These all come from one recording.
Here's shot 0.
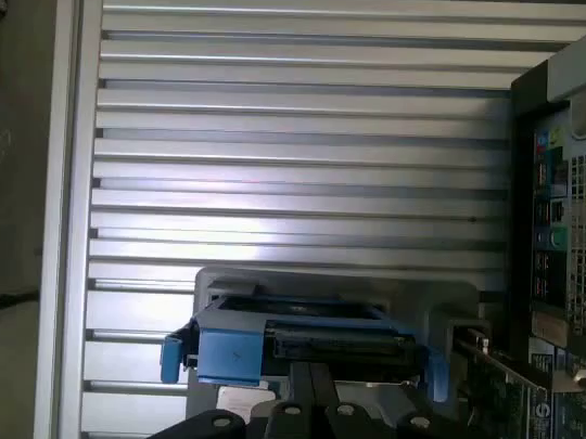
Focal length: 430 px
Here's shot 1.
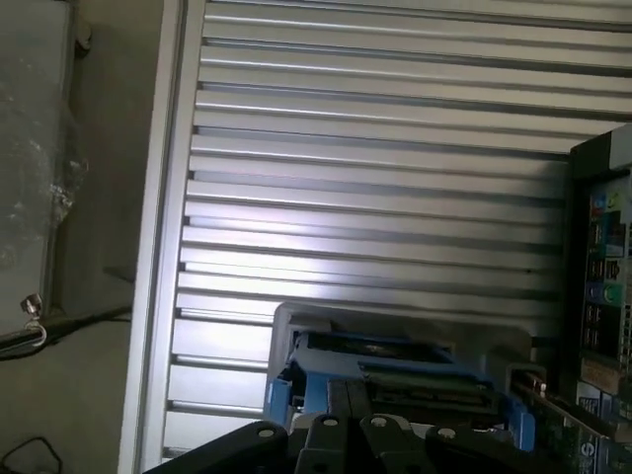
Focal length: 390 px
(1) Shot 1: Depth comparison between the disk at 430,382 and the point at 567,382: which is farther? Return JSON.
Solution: {"result": "point at 567,382"}
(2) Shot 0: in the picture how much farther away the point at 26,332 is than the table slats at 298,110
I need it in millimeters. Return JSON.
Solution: {"result_mm": 813}
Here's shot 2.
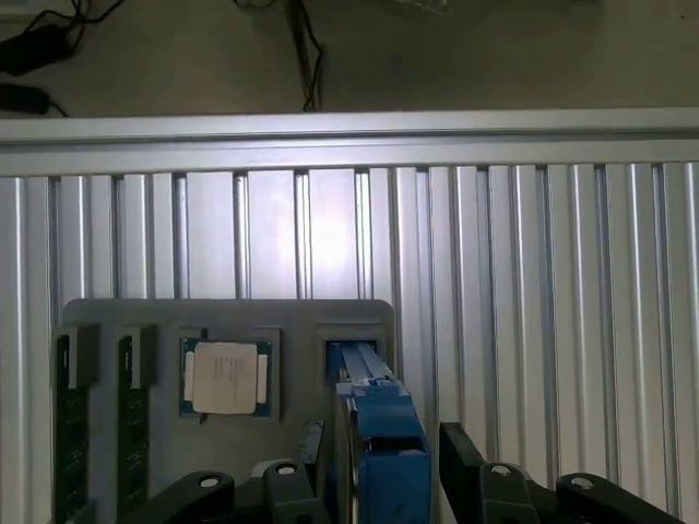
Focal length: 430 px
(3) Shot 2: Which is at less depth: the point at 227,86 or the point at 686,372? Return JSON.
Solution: {"result": "point at 686,372"}
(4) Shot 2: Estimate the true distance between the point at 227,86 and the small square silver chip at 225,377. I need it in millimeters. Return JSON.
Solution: {"result_mm": 1051}
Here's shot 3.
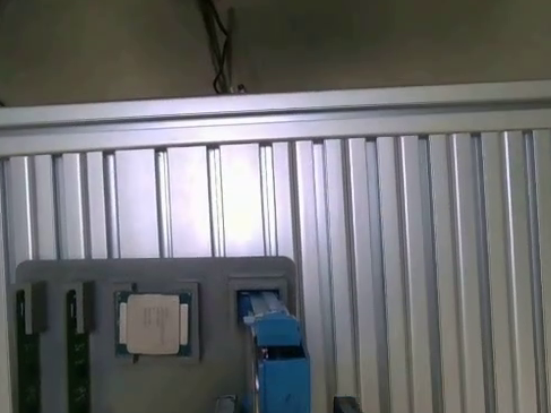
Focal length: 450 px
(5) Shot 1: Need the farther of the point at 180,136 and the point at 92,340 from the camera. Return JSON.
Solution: {"result": "point at 92,340"}
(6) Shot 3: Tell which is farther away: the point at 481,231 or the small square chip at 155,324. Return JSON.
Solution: {"result": "point at 481,231"}
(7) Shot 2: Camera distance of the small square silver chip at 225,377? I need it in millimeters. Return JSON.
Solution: {"result_mm": 247}
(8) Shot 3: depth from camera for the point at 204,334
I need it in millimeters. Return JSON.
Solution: {"result_mm": 312}
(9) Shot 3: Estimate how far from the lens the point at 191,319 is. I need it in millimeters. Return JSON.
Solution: {"result_mm": 304}
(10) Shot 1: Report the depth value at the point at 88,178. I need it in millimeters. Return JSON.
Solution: {"result_mm": 1189}
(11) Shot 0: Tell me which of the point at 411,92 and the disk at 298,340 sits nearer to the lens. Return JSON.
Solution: {"result": "disk at 298,340"}
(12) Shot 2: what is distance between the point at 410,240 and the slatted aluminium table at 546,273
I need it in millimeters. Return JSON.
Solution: {"result_mm": 94}
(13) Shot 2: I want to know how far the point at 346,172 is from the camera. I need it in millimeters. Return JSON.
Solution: {"result_mm": 279}
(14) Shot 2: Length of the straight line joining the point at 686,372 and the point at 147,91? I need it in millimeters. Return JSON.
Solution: {"result_mm": 1236}
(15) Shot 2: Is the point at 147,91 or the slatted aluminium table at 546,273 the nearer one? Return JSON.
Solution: {"result": "slatted aluminium table at 546,273"}
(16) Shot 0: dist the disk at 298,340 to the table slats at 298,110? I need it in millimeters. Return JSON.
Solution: {"result_mm": 206}
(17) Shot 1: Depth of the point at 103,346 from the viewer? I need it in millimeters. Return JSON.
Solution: {"result_mm": 1170}
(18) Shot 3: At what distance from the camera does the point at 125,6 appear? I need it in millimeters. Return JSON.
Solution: {"result_mm": 1195}
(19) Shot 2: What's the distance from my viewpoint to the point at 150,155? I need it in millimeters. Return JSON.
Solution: {"result_mm": 275}
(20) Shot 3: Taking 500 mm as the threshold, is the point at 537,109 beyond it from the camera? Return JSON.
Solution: {"result": false}
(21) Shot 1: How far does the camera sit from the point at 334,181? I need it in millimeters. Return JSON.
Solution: {"result_mm": 333}
